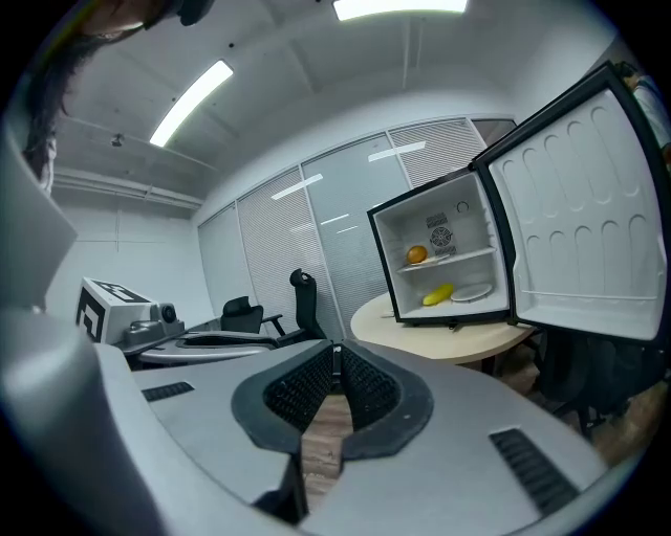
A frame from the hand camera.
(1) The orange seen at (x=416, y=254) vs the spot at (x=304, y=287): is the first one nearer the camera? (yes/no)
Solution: yes
